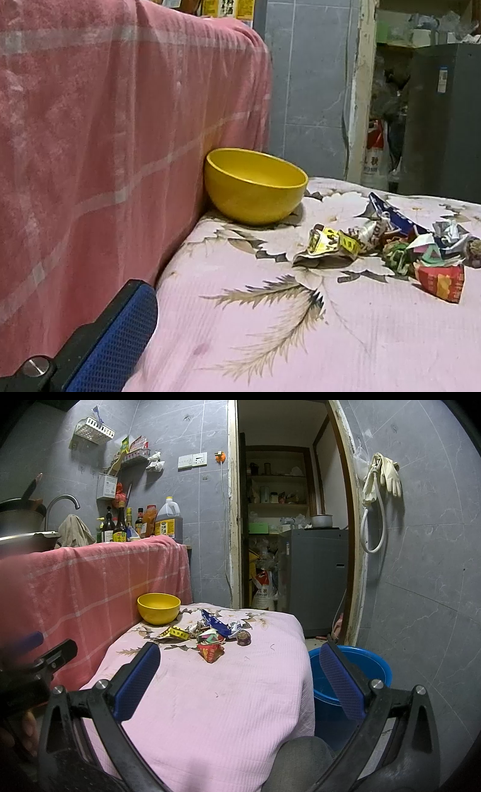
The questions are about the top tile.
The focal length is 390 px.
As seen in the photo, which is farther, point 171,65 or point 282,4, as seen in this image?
point 282,4

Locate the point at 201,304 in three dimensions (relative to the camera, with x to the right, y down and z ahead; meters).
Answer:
(-0.036, 0.093, 0.328)

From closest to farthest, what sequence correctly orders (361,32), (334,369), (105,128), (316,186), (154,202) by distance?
(105,128)
(334,369)
(154,202)
(316,186)
(361,32)

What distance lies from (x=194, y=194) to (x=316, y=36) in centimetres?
58.7

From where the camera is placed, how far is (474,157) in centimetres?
119.4

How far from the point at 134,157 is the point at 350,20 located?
29.70 inches

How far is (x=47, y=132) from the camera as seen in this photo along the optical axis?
16.9cm

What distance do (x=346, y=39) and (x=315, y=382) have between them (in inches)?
31.98

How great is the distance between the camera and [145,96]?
27.1 centimetres

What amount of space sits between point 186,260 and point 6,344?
0.251m

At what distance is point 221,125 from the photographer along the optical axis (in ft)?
1.809

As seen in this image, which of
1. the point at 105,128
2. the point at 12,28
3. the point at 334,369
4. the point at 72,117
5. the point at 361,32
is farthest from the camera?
the point at 361,32

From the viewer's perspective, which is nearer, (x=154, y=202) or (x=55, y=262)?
(x=55, y=262)

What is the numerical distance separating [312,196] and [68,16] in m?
0.453

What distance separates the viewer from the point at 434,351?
258mm

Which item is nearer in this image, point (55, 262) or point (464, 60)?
point (55, 262)

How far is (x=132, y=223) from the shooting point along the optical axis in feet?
0.962

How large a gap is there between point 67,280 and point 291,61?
0.799 metres

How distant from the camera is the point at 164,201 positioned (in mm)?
364

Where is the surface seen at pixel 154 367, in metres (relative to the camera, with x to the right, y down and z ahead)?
(-0.067, 0.124, 0.259)

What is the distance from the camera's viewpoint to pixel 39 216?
0.569 ft

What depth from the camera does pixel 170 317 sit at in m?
0.320

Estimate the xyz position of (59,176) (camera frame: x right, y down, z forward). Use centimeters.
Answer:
(-9.5, -0.9, 18.6)
